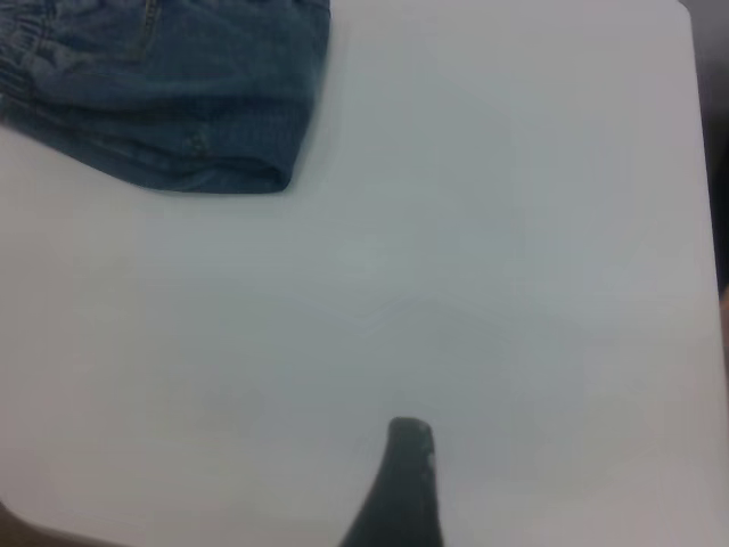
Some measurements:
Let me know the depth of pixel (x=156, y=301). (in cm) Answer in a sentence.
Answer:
Along the camera's viewing axis, pixel (x=156, y=301) is 45.7 centimeters out.
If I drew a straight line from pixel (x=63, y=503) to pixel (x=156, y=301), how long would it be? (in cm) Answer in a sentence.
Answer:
The Euclidean distance from pixel (x=63, y=503) to pixel (x=156, y=301) measures 13.3 centimeters.
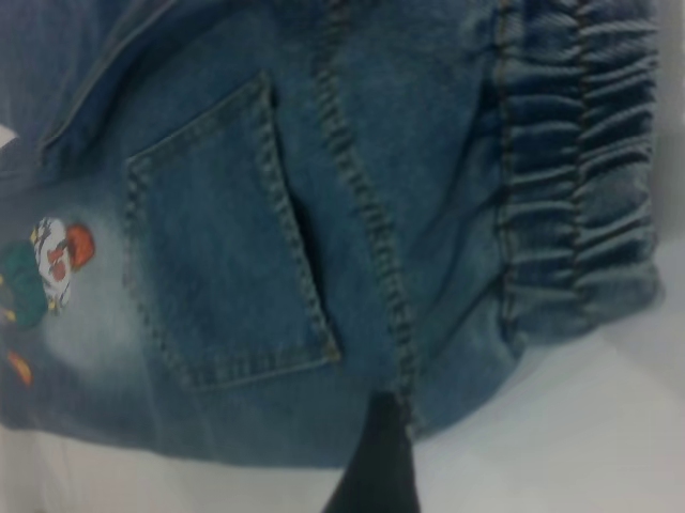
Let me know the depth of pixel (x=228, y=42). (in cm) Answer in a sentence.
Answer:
Along the camera's viewing axis, pixel (x=228, y=42) is 24.2 centimeters out.
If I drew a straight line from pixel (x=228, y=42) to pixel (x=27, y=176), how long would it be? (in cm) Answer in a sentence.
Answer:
The Euclidean distance from pixel (x=228, y=42) to pixel (x=27, y=176) measures 20.6 centimeters.
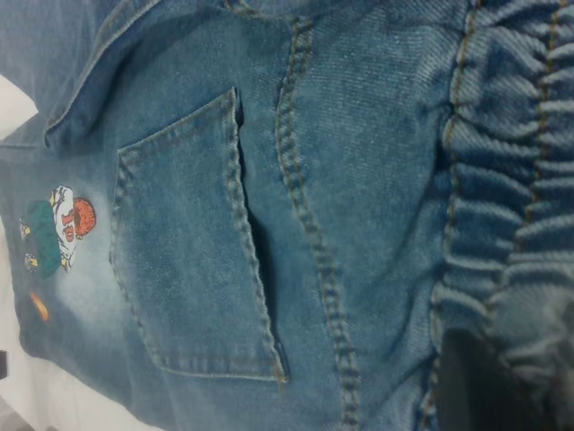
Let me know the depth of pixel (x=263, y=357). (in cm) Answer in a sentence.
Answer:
Along the camera's viewing axis, pixel (x=263, y=357) is 20.7 centimeters out.
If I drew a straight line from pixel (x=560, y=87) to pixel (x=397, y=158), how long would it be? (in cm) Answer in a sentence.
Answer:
The Euclidean distance from pixel (x=560, y=87) to pixel (x=397, y=158) measures 3.8 centimeters.
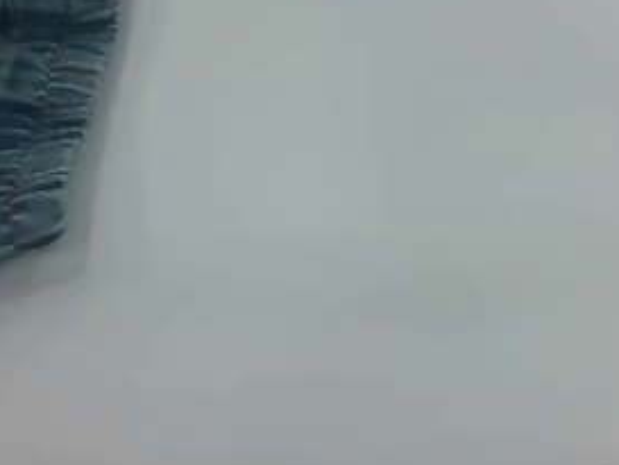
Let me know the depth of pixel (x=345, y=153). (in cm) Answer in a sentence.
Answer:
Along the camera's viewing axis, pixel (x=345, y=153) is 48.5 centimeters out.
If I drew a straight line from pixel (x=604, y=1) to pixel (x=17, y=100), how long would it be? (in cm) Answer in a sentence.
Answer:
The Euclidean distance from pixel (x=604, y=1) to pixel (x=17, y=100) measures 22.1 centimeters.
